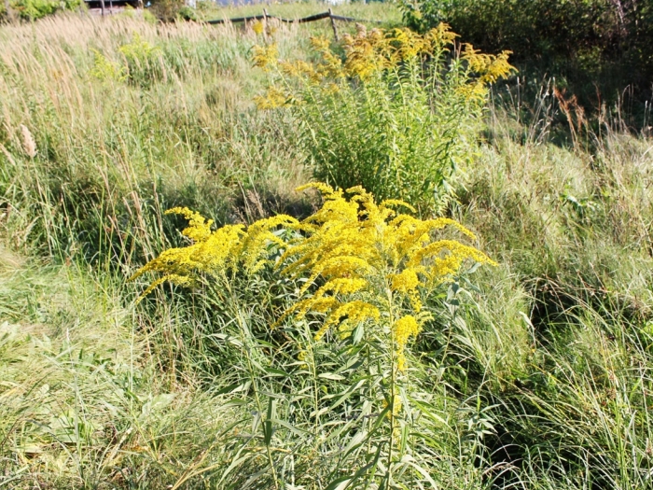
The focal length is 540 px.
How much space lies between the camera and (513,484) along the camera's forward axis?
2.06 metres

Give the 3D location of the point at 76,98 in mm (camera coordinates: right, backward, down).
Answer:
(-2298, -4993, -1350)

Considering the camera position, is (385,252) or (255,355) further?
(255,355)

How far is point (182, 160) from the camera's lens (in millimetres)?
4884

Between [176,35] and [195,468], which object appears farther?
[176,35]

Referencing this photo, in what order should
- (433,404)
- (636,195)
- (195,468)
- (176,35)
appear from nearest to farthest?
(195,468) → (433,404) → (636,195) → (176,35)

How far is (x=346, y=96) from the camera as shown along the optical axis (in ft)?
13.1

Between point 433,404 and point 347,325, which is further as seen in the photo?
point 433,404

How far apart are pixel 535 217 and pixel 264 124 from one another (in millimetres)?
2865

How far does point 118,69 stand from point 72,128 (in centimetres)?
229

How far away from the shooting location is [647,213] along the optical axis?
3.69m

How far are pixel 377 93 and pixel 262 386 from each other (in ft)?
7.09

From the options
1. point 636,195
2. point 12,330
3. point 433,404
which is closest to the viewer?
point 433,404

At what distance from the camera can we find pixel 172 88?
635 centimetres

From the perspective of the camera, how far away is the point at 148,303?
11.1 feet

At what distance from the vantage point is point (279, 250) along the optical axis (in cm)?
301

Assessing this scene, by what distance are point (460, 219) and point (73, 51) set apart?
7.05 metres

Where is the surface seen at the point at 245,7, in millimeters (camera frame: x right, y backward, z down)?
(-3638, -24401, -10737)

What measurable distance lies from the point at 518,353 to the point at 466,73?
2135 mm

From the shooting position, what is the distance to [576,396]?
2451 millimetres

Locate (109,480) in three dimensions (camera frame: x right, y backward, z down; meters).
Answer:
(-0.83, -2.07, 0.90)

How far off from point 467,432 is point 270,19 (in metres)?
11.4

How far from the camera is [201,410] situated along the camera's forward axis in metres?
2.45
